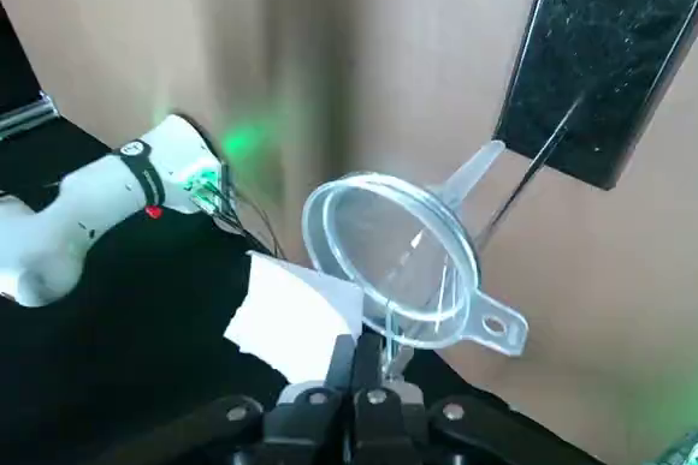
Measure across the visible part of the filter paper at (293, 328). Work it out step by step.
Physical size ≈ 4.0 cm
Opposite edges: (280, 372), (311, 269)
Size in the image = √((311 − 280)² + (372 − 269)²) = 108 px
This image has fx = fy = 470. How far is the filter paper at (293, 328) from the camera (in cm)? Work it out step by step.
Depth = focal length × physical size ÷ size in the image = 470 × 4.0 ÷ 108 = 17.4 cm
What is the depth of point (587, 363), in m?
0.640
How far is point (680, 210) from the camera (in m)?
0.456
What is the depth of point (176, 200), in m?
0.878
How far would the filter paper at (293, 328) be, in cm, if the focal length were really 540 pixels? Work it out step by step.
Depth = focal length × physical size ÷ size in the image = 540 × 4.0 ÷ 108 = 20.0 cm
